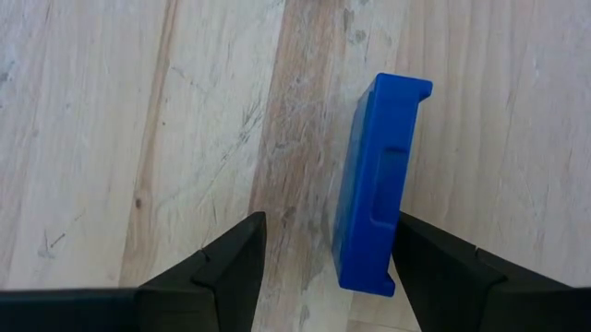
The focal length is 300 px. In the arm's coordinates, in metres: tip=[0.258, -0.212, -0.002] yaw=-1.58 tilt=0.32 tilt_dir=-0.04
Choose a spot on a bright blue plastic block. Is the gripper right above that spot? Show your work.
Bright blue plastic block: pixel (379, 184)
Spot straight below the gripper: (322, 214)
Error right in the image ≈ 0.014 m
Error up in the image ≈ 0.015 m
Image right, in the arm's axes = (cos(yaw), sin(yaw)) = (cos(-1.58), sin(-1.58)) = (-0.009, -1.000)
Image up, in the arm's axes = (-sin(yaw), cos(yaw)) = (1.000, -0.009)
Move = error right × image right + error up × image up = 0.014 × (-0.009, -1.000) + 0.015 × (1.000, -0.009) = (0.015, -0.014) m
New position = tip + move = (0.258, -0.212) + (0.015, -0.014) = (0.273, -0.226) m
Length of the move = √(0.015² + (-0.014)²) = 0.021 m
Lined up (within 0.02 m)? 0.021 ≥ 0.02, so no
